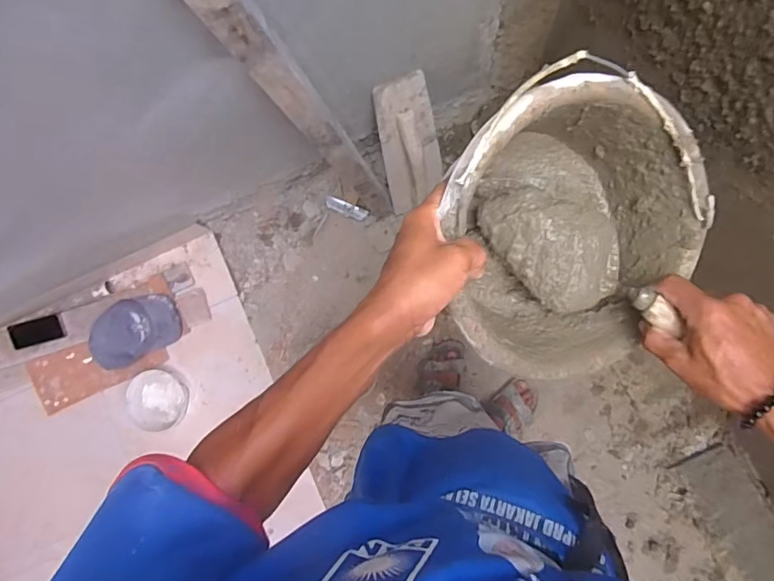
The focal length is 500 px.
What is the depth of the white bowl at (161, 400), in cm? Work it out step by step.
Edges: (125, 400), (189, 400)
Physical size: about 18.8 cm
Apparent size = 189 - 125 = 64 px
Depth = focal length * physical size / apparent size = 500 * 18.8 / 64 = 146.9 cm
